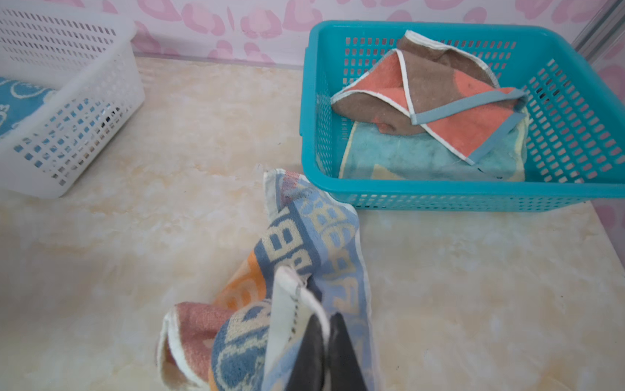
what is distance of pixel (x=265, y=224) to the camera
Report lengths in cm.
roughly 31.4 cm
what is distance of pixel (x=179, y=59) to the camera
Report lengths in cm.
roughly 49.6 cm
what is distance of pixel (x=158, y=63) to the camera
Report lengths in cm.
roughly 46.9 cm
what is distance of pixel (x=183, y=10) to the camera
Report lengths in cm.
roughly 43.8 cm
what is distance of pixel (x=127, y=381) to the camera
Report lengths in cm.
roughly 24.5 cm
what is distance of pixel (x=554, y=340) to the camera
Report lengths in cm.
roughly 24.6 cm
